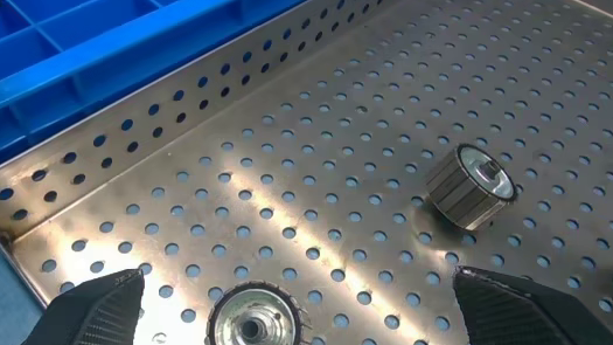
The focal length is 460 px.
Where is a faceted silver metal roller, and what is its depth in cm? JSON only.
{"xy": [468, 185], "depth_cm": 22.2}
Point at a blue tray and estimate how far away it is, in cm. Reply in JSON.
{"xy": [90, 23], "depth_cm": 25.3}
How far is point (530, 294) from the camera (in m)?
0.077
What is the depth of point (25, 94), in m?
0.181
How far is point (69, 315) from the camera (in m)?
0.074
